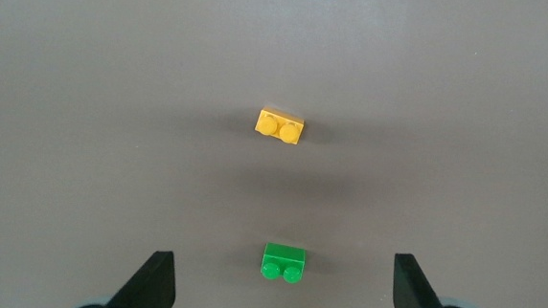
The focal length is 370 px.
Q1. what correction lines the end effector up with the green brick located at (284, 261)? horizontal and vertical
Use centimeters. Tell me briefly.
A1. 2.9 cm left and 18.4 cm down, then it's aligned.

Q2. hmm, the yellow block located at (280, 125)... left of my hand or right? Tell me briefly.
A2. My answer: left.

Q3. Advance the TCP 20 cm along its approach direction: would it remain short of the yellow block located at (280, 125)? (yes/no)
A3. Yes.

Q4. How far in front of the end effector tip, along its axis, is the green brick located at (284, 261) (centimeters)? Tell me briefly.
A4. Approximately 37.9 cm.

